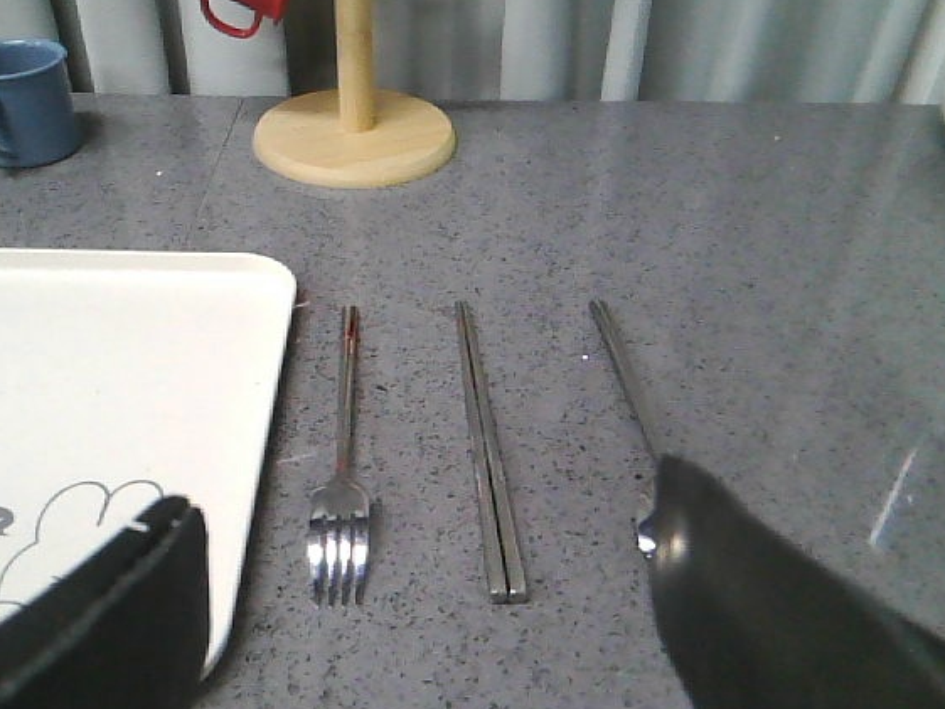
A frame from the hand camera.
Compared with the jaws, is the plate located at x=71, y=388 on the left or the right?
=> left
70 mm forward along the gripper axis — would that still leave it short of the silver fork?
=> yep
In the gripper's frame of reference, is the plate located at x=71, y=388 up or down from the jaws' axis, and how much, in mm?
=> 97 mm down
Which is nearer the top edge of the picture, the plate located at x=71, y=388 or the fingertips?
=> the plate located at x=71, y=388
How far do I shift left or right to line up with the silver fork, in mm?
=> 37 mm left
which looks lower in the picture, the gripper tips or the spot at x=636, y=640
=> the spot at x=636, y=640
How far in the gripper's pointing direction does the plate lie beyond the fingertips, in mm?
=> 261 mm
